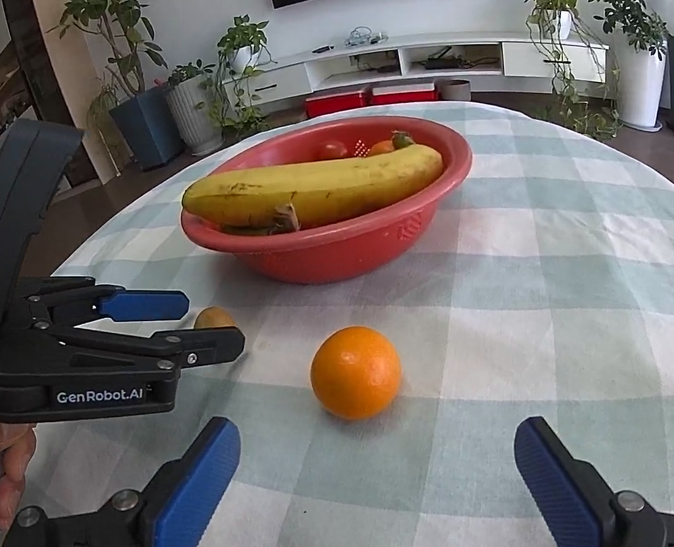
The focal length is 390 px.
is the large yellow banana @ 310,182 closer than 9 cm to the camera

no

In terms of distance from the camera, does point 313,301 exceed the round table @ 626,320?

yes

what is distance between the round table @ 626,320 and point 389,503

approximately 14.7 cm

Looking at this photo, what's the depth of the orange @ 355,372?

approximately 14.3 cm

